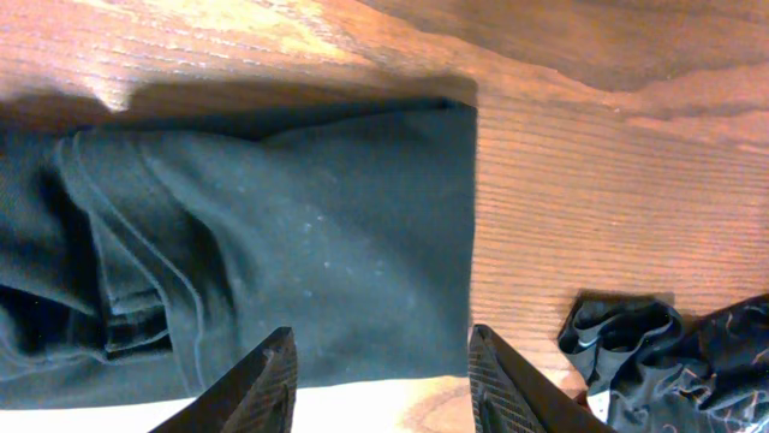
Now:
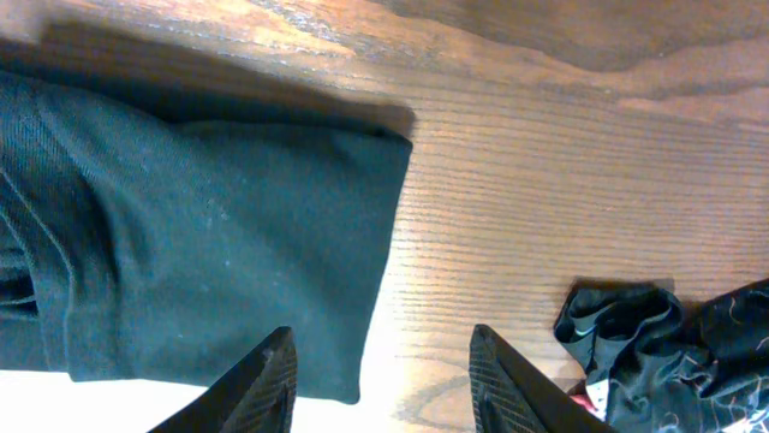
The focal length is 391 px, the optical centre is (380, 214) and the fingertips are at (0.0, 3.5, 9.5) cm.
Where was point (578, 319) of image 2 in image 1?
[582, 330]
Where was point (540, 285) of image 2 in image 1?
[546, 296]
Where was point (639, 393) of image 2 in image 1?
[639, 405]
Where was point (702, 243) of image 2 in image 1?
[701, 259]
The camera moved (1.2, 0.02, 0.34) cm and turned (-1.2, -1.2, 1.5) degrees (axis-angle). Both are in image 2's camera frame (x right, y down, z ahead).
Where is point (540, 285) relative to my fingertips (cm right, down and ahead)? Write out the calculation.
Match in image 1: (546, 296)
Lens distortion: small, but the point shifts too little to triangulate reliably
Depth by eye ≈ 23.5 cm
Right of the camera = (x - centre x) × depth / focal length = (540 - 380) × 23.5 / 391 = 9.6 cm
Down from the camera = (y - centre y) × depth / focal length = (285 - 214) × 23.5 / 391 = 4.3 cm
Offset = (right, down, depth) - fingertips = (9.6, 4.3, 23.5) - (0.0, 3.5, 9.5) = (9.6, 0.8, 14.0) cm
Would the fingertips close on that exact spot? no
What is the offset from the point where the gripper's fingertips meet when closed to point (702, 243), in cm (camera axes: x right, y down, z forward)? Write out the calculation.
Match in image 1: (701, 259)
Lens distortion: small, but the point shifts too little to triangulate reliably
Depth by eye ≈ 24.0 cm
Right of the camera ≈ 20.0 cm
Down from the camera ≈ 1.8 cm
Offset = (right, down, depth) - fingertips = (20.0, 1.8, 24.0) - (0.0, 3.5, 9.5) = (20.0, -1.7, 14.5) cm
Would the fingertips close on that exact spot? no
